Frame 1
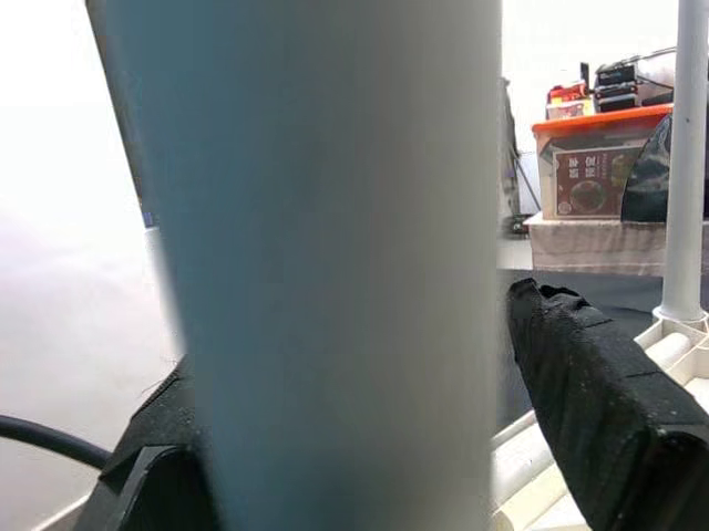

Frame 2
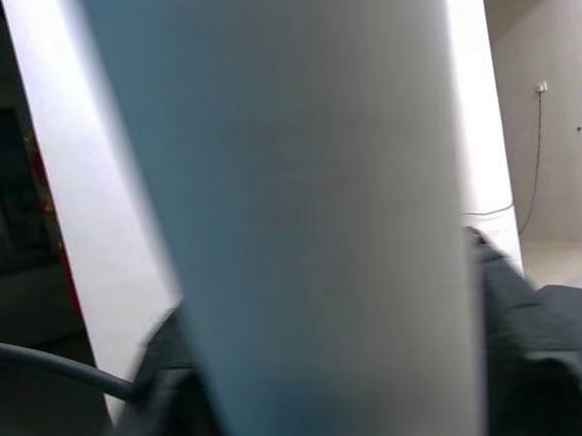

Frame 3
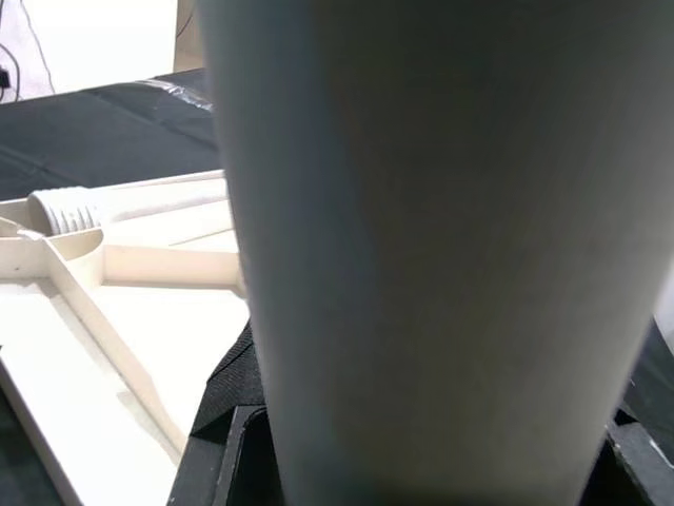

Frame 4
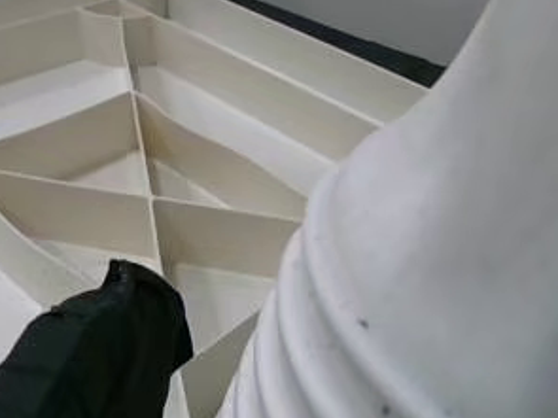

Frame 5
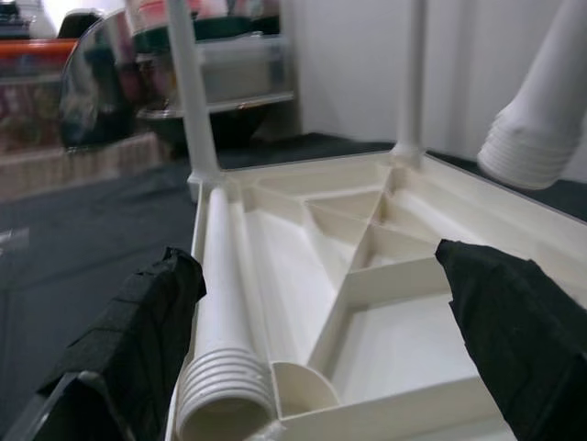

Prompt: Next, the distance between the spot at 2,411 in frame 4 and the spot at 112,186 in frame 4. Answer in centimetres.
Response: About 31.1 cm.

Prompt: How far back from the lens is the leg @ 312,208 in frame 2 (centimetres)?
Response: About 4.4 cm.

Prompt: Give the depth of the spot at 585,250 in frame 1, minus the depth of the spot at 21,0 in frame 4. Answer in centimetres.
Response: 73.3 cm.

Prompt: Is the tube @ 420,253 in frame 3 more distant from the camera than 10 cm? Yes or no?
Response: No.

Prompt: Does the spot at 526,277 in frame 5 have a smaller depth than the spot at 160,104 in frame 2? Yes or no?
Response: No.

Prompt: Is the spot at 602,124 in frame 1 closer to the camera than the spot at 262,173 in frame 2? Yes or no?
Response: No.

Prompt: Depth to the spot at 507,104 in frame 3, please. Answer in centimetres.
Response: About 3.7 cm.

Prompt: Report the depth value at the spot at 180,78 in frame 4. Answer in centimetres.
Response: About 47.0 cm.

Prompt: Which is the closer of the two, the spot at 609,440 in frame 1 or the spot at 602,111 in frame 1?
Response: The spot at 609,440 in frame 1.

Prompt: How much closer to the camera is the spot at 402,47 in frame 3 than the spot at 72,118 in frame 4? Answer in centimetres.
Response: 33.7 cm.

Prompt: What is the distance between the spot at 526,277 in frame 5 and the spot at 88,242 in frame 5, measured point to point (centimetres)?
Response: About 50.4 cm.

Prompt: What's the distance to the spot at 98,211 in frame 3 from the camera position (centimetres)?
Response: About 31.4 cm.

